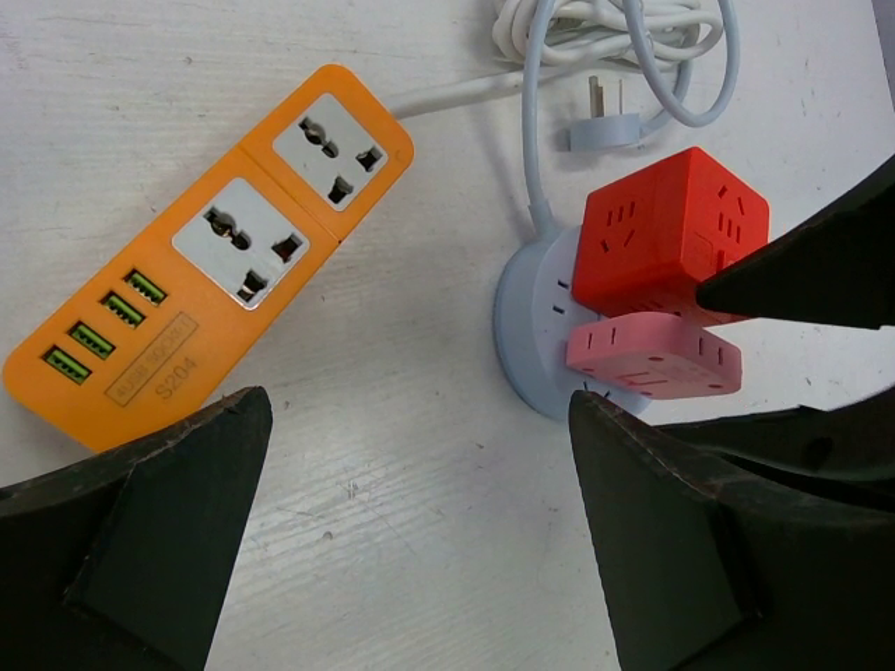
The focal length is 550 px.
how long is the orange power strip located at (141, 345) actually, not in the image About 15.7 centimetres
Camera distance of the pink plug located at (653, 355)? About 21.4 centimetres
What's the camera's distance to the orange power strip located at (141, 345)? About 16.6 centimetres
Estimate the distance that separates the orange power strip located at (141, 345) and the pink plug located at (653, 355). About 18.1 centimetres
For a two-finger grasp, how wide is the orange power strip located at (141, 345)? About 4.8 centimetres
